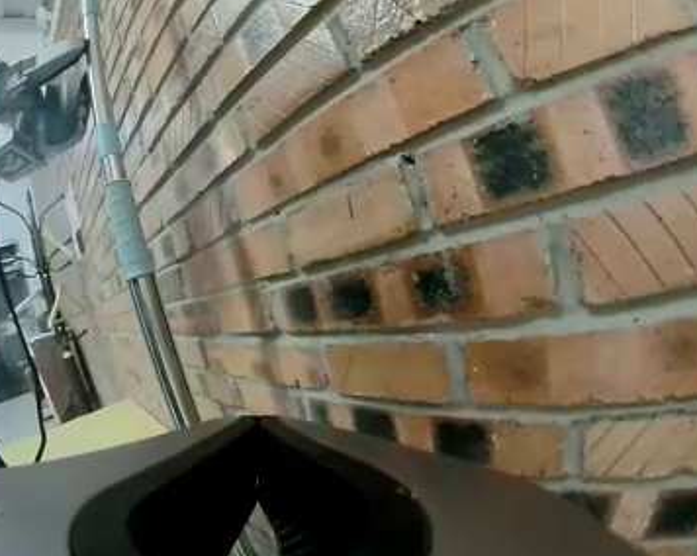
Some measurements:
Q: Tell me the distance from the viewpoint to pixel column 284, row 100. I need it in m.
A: 0.222 m
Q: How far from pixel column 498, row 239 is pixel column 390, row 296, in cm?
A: 8.2 cm
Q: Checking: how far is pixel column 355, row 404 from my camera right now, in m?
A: 0.266 m
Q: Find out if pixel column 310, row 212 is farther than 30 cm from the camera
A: no
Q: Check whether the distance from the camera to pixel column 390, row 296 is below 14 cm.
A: no
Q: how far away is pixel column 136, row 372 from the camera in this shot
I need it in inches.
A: 29.3 in
